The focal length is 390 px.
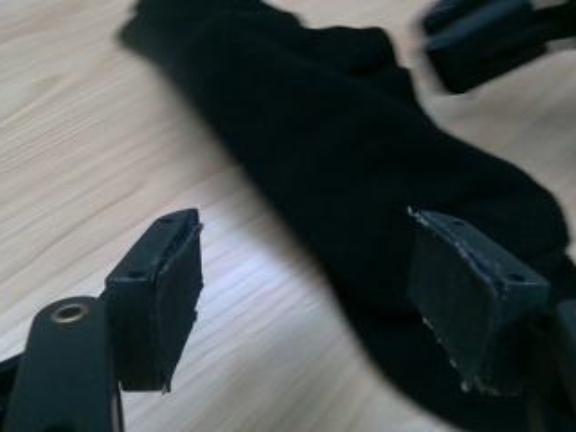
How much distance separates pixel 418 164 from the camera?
0.519 ft

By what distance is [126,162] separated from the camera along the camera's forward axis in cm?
17.1

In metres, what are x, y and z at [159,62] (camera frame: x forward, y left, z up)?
(0.207, 0.070, 0.083)

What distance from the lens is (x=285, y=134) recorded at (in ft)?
0.551

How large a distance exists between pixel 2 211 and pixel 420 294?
164mm

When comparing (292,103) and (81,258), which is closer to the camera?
(81,258)

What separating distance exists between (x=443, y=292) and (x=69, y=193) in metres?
0.150

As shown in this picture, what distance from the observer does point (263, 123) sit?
17.2 cm

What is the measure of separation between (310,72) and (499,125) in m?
0.093

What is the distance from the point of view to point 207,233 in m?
0.152

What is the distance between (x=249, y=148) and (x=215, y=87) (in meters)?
0.038

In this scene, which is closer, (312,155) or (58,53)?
(312,155)

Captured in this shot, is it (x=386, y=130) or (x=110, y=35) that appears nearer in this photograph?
(x=386, y=130)

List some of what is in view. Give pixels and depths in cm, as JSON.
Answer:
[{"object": "sock", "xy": [339, 126], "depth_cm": 16.3}]

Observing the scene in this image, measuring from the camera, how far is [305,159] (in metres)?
0.162

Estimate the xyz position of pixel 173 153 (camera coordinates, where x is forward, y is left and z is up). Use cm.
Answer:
(17.4, 5.2, 2.8)

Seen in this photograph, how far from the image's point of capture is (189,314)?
0.091 metres

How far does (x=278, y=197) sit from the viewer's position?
15.9 cm
